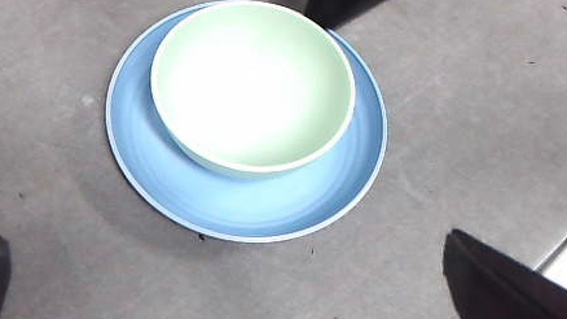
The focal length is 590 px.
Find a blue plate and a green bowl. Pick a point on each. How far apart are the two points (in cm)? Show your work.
Blue plate: at (288, 205), depth: about 40.2 cm
Green bowl: at (253, 84), depth: about 43.9 cm
Difference in the image plane: about 8.7 cm
Depth difference = 43.9 - 40.2 = 3.7 cm
Total distance = sqrt(difference in the image plane^2 + depth difference^2) = sqrt(8.7^2 + 3.7^2) = 9.5 cm
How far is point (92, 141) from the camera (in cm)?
42.3
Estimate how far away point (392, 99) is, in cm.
46.4
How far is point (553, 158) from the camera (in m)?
0.45
